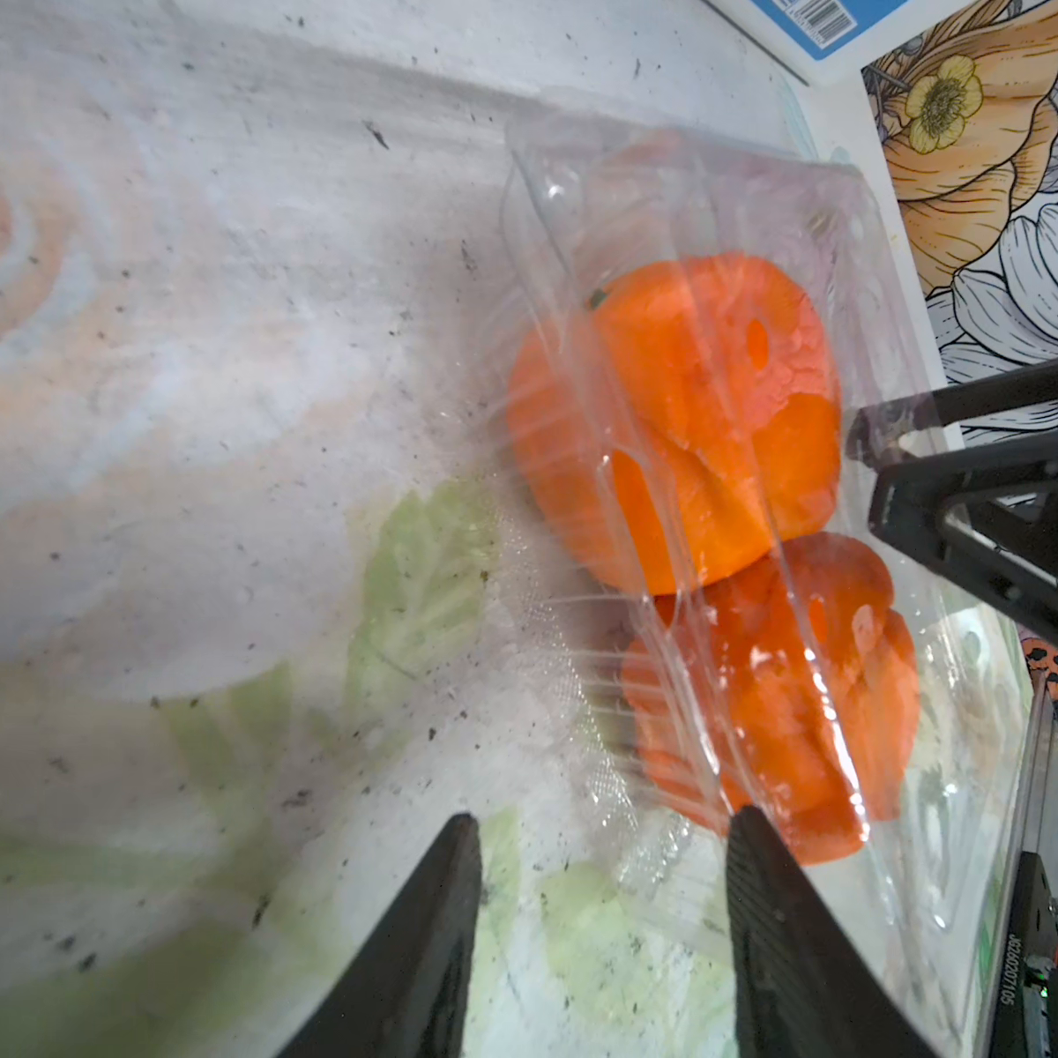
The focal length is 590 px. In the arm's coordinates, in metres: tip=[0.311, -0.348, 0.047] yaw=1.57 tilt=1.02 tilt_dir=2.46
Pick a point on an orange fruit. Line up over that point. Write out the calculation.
Orange fruit: pixel (709, 368)
Where the gripper would land: (469, 809)
Offset right in the image ≈ 0.024 m
Offset up in the image ≈ 0.085 m
Image right, in the arm's axes = (cos(yaw), sin(yaw)) = (cos(1.57), sin(1.57)) = (0.001, 1.000)
Image up, in the arm's axes = (-sin(yaw), cos(yaw)) = (-1.000, 0.001)
Move = offset right × image right + offset up × image up = 0.024 × (0.001, 1.000) + 0.085 × (-1.000, 0.001) = (-0.085, 0.024) m
Target = tip + move = (0.311, -0.348) + (-0.085, 0.024) = (0.226, -0.324) m
Distance to move = √((-0.085)² + 0.024²) = 0.088 m
Already lined up (within 0.02 m)? 0.088 ≥ 0.02, so no
